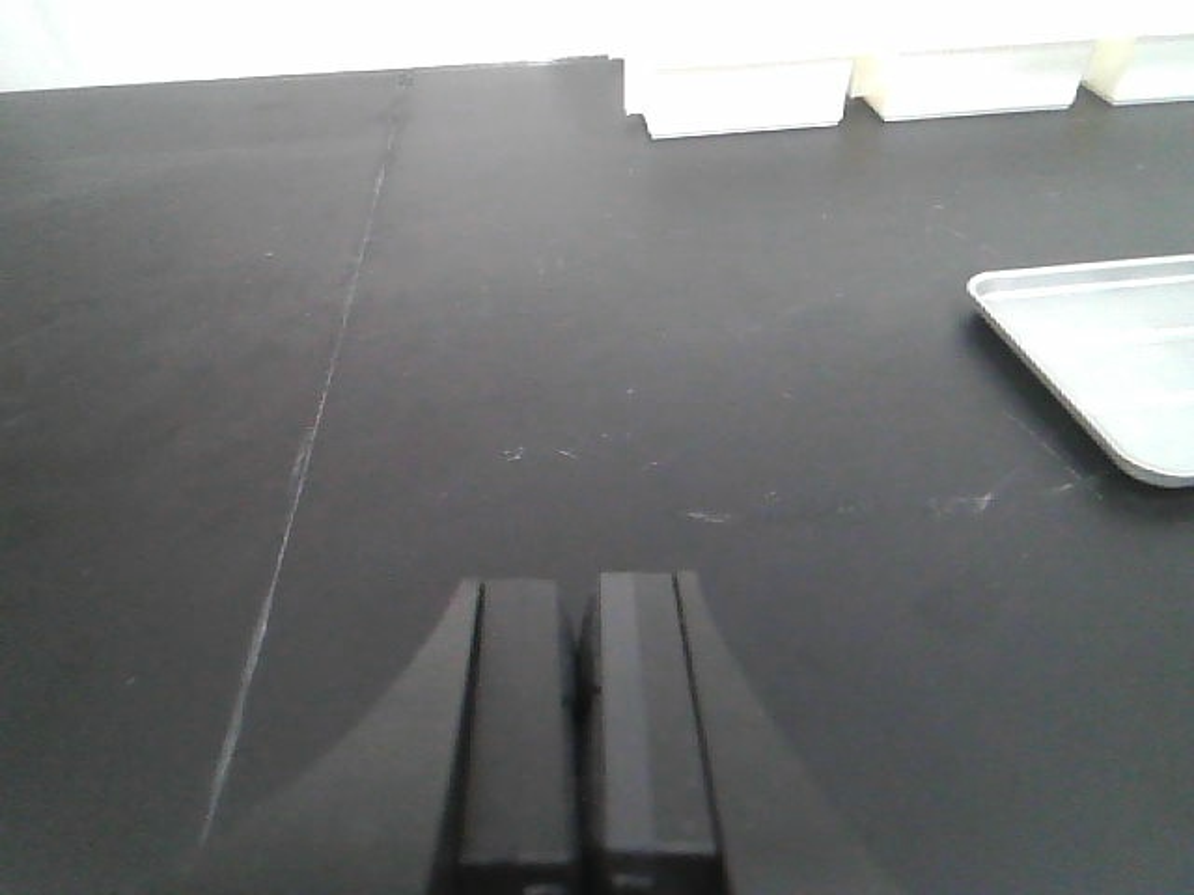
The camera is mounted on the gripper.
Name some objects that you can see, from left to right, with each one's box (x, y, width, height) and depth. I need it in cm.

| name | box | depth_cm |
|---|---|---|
| white plastic bin | [625, 58, 228, 80] | 59.8 |
| white plastic bin | [851, 41, 242, 80] | 60.0 |
| silver metal tray | [968, 255, 226, 232] | 38.8 |
| white plastic bin | [1084, 34, 110, 70] | 60.6 |

